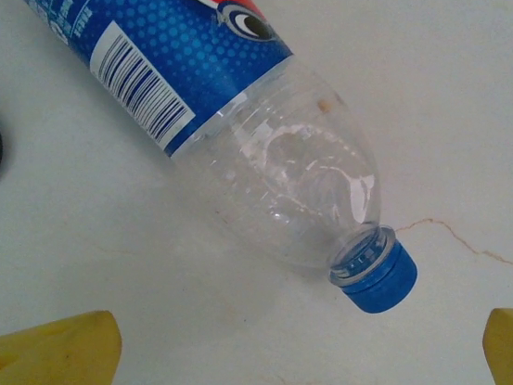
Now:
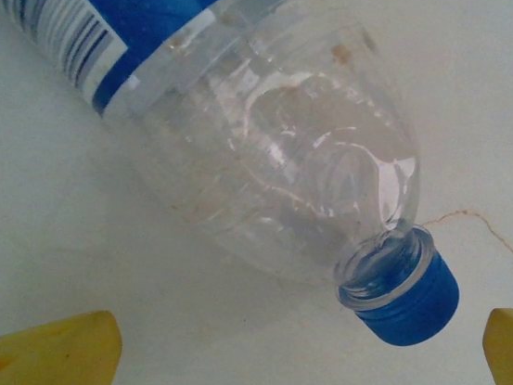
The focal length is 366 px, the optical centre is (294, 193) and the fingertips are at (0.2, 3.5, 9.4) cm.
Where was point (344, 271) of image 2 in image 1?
[332, 257]
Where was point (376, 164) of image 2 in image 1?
[348, 180]
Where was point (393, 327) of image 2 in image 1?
[368, 297]
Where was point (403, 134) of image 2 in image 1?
[364, 159]
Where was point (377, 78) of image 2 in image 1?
[345, 125]
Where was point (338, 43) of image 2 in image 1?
[320, 105]
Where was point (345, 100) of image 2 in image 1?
[325, 140]
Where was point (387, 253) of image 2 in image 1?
[361, 243]
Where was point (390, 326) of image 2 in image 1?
[365, 296]
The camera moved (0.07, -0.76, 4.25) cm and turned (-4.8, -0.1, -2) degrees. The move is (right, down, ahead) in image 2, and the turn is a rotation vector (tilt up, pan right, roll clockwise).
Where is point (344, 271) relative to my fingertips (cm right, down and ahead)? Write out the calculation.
Match in image 1: (332, 257)
Lens distortion: small
Corrected for the turn = (332, 257) rotated by (4.8, 0.1, 2) degrees = (331, 227)
Parallax in y = 227 − 271 = -44 px
Pixels from centre = 227 − 193 = 34 px
Depth = (focal length × move down − pixels from centre × move ahead) ÷ parallax = (366 × (-0.76) − 34 × 4.25) ÷ (-44) = (-278.16 − 144.5) ÷ (-44) = -422.66 ÷ (-44) = 9.6 cm
Right of the camera = (x − centre x) × depth ÷ focal length = (344 − 294) × 9.6 ÷ 366 = 1.3 cm
Down from the camera = (y − centre y) × depth ÷ focal length = (271 − 193) × 9.6 ÷ 366 = 2.0 cm
From the fingertips = (right, down, depth) − fingertips = (1.3, 2.0, 9.6) − (0.2, 3.5, 9.4) = (1.1, -1.5, 0.2) cm
Between the fingers? maybe
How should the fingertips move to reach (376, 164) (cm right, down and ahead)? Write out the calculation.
Match in image 1: (348, 180)
Lens distortion: small
Corrected for the turn = (348, 180) rotated by (4.8, 0.1, 2) degrees = (350, 151)
Parallax in x = 350 − 376 = -26 px
Pixels from centre = 350 − 294 = 56 px
Depth = (focal length × move right − pixels from centre × move ahead) ÷ parallax = (366 × 0.07 − 56 × 4.25) ÷ (-26) = (25.62 − 238) ÷ (-26) = -212.38 ÷ (-26) = 8.2 cm
Right of the camera = (x − centre x) × depth ÷ focal length = (376 − 294) × 8.2 ÷ 366 = 1.8 cm
Down from the camera = (y − centre y) × depth ÷ focal length = (164 − 193) × 8.2 ÷ 366 = -0.6 cm
From the fingertips = (right, down, depth) − fingertips = (1.8, -0.6, 8.2) − (0.2, 3.5, 9.4) = (1.6, -4.1, -1.2) cm
Between the fingers? no
